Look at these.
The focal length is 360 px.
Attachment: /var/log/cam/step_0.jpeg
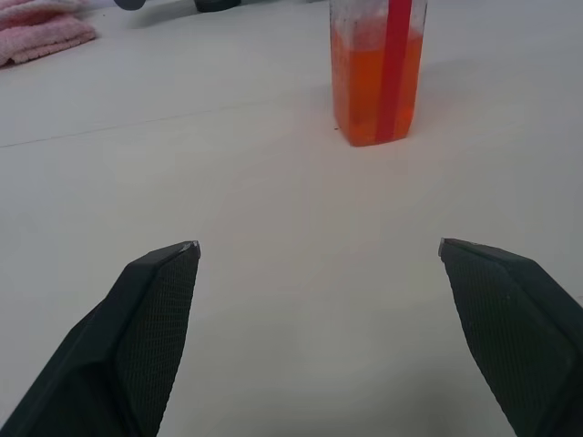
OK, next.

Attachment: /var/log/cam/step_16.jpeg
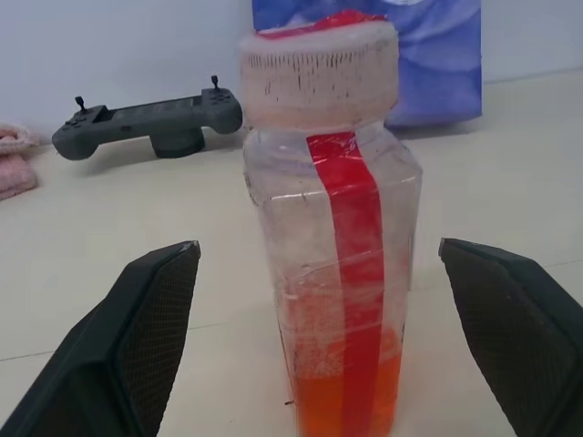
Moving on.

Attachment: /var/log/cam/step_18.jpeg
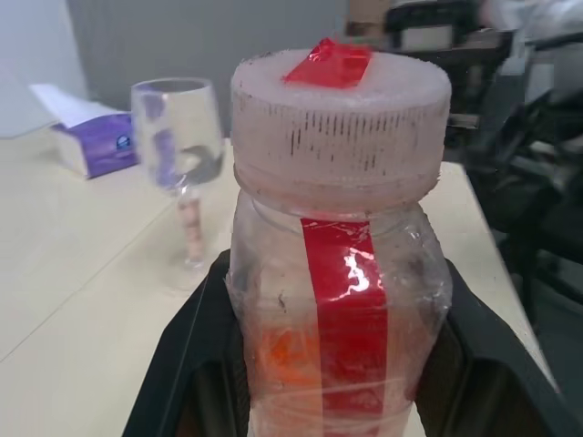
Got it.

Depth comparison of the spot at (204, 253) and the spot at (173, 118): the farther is the spot at (204, 253).
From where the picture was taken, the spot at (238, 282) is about 67mm away.
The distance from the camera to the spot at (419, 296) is 60mm.
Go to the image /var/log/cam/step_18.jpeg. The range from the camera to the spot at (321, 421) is 71mm.
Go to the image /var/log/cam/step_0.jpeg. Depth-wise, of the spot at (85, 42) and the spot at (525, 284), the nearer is the spot at (525, 284).
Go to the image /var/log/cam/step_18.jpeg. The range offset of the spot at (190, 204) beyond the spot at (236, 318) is 230mm.
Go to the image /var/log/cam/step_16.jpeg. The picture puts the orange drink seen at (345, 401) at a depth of 125mm.
